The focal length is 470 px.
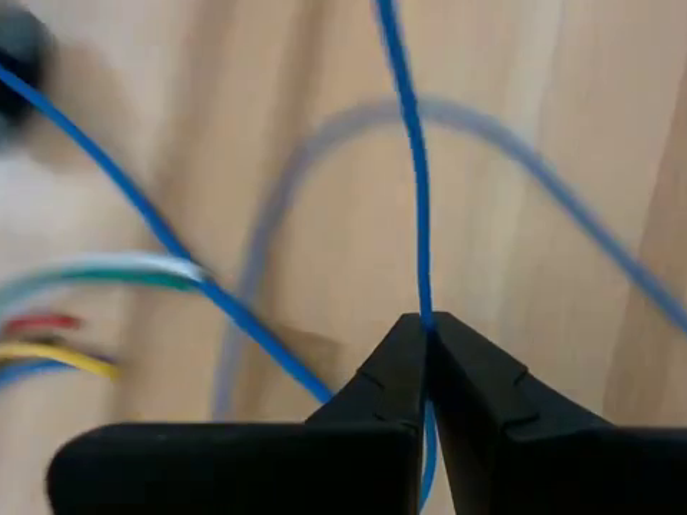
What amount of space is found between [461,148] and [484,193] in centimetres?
1.6

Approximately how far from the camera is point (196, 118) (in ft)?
0.564

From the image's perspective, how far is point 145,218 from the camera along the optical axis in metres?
0.172

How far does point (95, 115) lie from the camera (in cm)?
19.1

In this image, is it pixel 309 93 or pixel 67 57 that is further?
pixel 67 57

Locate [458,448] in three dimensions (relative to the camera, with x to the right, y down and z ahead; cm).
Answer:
(2.0, 3.3, 7.8)

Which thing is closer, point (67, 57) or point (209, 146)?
point (209, 146)

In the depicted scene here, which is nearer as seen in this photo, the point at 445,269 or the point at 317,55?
the point at 445,269

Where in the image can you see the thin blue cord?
(421, 175)

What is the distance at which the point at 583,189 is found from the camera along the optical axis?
0.121 meters

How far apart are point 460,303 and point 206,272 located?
0.087 m

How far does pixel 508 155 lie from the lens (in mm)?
129

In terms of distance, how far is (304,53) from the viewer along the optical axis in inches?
6.21

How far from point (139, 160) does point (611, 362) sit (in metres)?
0.172

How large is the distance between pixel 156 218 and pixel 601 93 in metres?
0.150

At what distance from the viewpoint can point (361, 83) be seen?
0.149 meters

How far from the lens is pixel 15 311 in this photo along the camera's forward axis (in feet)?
0.619

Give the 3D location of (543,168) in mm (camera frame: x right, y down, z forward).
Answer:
(56, -25, 126)
